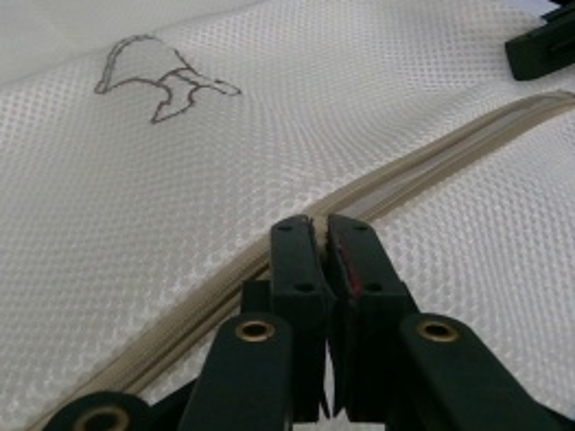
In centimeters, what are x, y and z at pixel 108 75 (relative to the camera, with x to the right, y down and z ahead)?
(-10.3, -8.0, 27.1)

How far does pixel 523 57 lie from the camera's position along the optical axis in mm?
271

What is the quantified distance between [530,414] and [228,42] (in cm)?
28.3

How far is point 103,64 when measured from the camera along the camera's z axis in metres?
0.274

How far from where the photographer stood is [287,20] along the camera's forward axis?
1.031ft

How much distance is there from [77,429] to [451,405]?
4.6 cm

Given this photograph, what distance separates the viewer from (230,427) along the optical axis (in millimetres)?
55

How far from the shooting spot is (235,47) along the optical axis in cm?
29.8

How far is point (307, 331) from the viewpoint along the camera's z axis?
8.0 cm

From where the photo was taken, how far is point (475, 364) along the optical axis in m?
0.066

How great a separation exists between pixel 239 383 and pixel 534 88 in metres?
0.269

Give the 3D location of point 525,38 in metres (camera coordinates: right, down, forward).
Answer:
(0.133, -0.099, 0.271)

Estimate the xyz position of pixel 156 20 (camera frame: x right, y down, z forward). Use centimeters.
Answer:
(-9.5, -14.0, 34.2)

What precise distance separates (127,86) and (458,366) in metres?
0.252

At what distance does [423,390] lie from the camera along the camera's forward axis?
0.212 ft

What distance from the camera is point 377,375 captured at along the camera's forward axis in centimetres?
7.9
